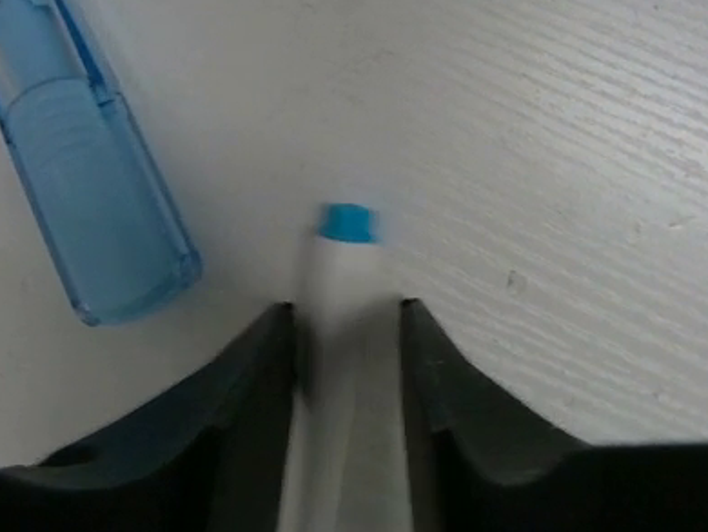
distance camera to the point at (320, 24) - 14.5 centimetres
est. distance the point at (320, 24) to the point at (558, 242) - 6.7 centimetres
distance camera to the point at (521, 198) - 14.8 centimetres
viewer distance to the point at (229, 144) - 14.9 centimetres
viewer distance to the point at (269, 264) - 15.2 centimetres
